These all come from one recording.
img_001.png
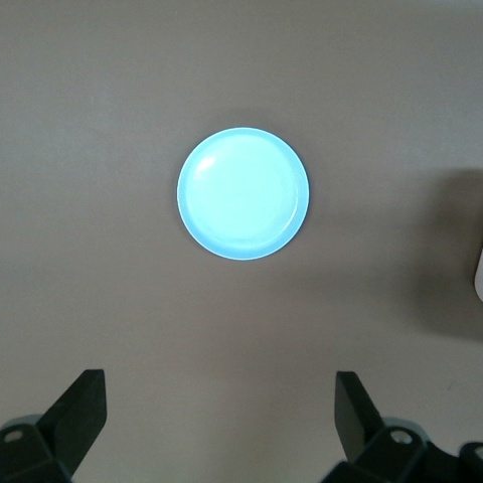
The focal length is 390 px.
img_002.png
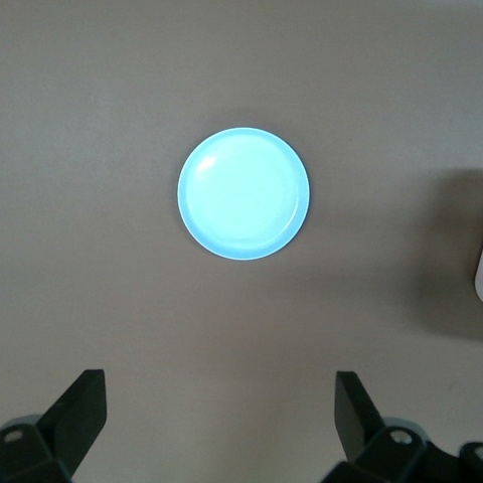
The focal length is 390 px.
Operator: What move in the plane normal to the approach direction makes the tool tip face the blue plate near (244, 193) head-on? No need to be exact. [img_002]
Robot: right: 0.01m and up: 0.10m
